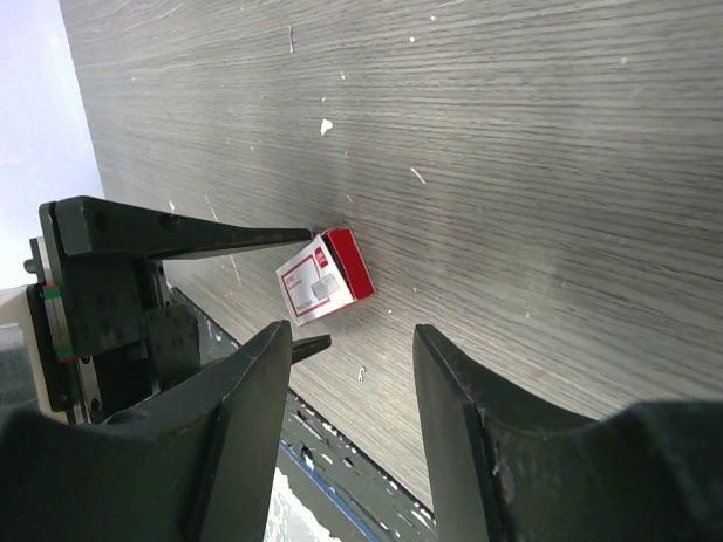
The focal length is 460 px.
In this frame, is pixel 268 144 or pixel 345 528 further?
pixel 345 528

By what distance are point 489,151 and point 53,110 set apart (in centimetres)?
73.7

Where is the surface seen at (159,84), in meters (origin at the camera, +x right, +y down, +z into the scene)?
(-0.172, -0.159, 0.391)

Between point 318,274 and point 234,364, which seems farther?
point 318,274

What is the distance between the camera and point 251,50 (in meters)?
0.264

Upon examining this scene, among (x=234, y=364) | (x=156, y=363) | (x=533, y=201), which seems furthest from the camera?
(x=156, y=363)

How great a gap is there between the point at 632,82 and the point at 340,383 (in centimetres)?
21.8

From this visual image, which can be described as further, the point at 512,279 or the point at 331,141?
the point at 331,141

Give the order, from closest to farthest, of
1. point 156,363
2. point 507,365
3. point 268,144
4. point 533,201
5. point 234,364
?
point 234,364, point 533,201, point 507,365, point 156,363, point 268,144

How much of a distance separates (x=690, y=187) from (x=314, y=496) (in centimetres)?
33.1

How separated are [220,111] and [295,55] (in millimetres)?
104

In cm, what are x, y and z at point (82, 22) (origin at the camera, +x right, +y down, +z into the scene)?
(-32.5, -29.0, 53.2)

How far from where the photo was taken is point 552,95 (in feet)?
0.454

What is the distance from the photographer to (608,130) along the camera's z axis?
5.08 inches

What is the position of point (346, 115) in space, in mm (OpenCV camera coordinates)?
(-7, -72, 214)

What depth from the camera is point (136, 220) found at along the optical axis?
7.52 inches

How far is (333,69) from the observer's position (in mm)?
213

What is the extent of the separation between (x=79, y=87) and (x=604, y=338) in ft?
2.441

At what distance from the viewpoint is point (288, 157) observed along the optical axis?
0.859ft

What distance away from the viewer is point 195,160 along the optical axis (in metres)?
0.373

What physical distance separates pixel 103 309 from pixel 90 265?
0.019 meters

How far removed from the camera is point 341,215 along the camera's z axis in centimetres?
23.8

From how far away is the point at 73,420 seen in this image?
0.183 m
